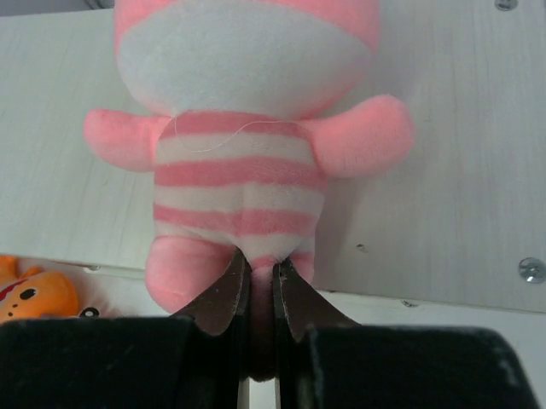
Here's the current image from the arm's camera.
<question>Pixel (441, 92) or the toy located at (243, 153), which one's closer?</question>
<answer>toy located at (243, 153)</answer>
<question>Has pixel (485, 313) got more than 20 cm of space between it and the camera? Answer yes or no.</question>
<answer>yes</answer>
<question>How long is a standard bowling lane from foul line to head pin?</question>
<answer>It is 60 feet, or about 18.3 metres, long.</answer>
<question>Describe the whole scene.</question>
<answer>A dark gripper holds a pink and white plush toy with a striped body, gripping it near its lower end. Behind it is a pale, flat surface with a few screw heads or metal fittings. Part of an orange toy with a face shows at the left edge.</answer>
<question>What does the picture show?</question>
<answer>A dark two-fingered gripper is pinching a pink and white striped plush toy in front of a pale panel, with part of an orange toy at the left.</answer>
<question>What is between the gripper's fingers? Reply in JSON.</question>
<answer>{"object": "pink and white plush toy", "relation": "between", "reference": "gripper fingers"}</answer>
